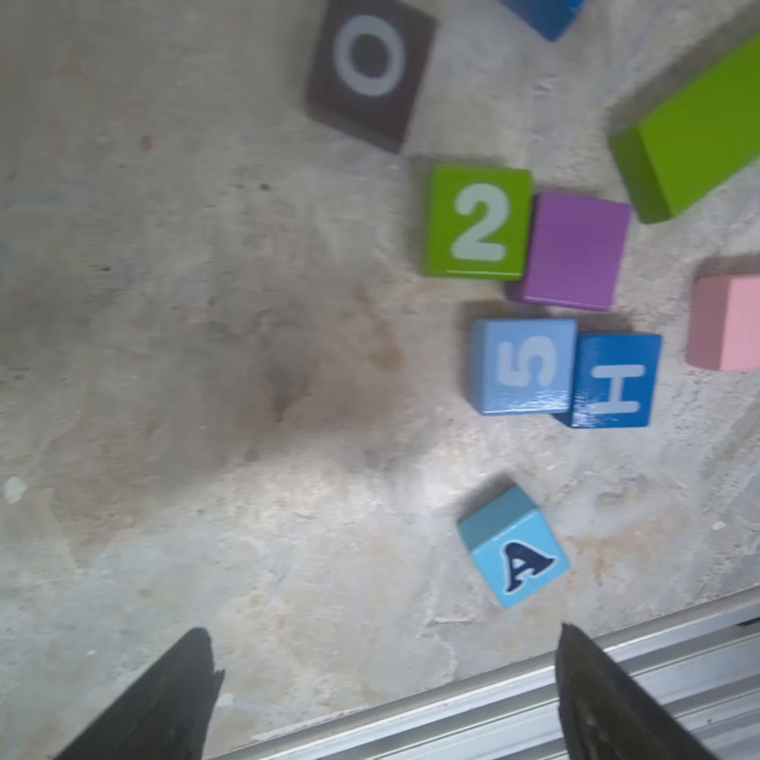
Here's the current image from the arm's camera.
The along-axis distance from the fingertips to the cube @ column 513, row 555 works out to two inches.
The side of the gripper that the cube @ column 513, row 555 is on is the right.
